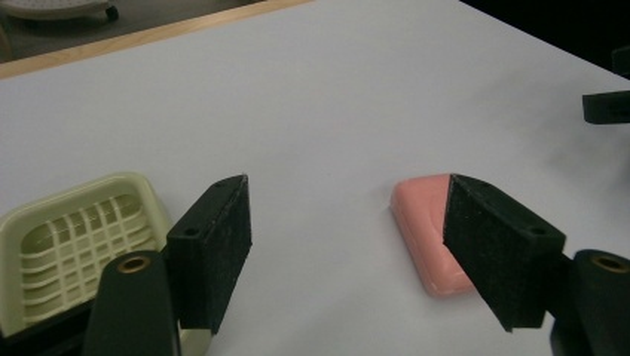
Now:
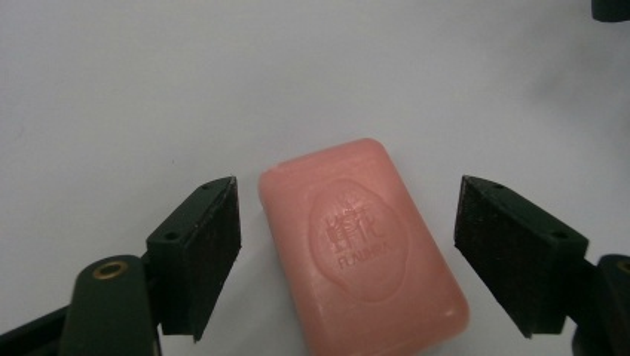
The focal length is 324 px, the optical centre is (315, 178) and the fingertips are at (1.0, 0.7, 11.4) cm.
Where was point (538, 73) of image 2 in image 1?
[550, 151]
